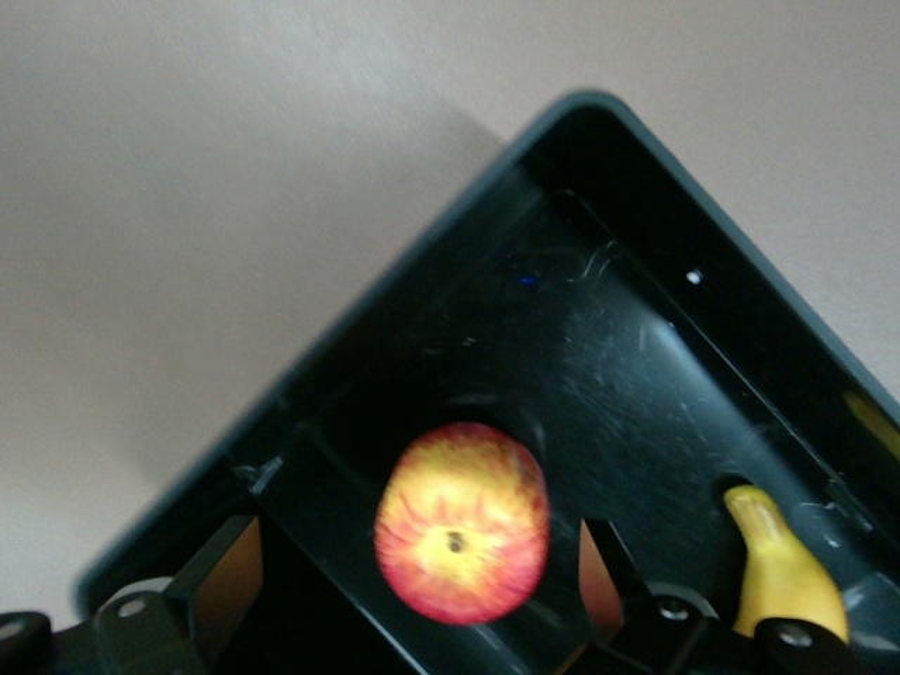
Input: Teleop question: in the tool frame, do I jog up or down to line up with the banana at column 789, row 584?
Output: down
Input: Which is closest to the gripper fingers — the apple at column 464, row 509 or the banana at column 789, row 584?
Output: apple
